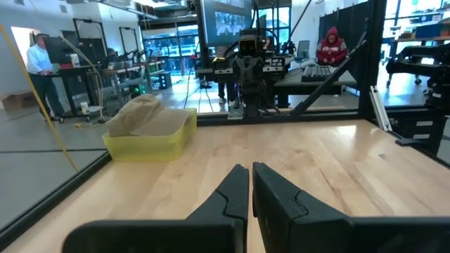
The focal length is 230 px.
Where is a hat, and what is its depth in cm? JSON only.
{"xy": [144, 119], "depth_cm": 57.4}
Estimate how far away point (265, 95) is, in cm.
74.6
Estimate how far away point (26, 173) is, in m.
2.395
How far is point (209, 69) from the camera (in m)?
1.232
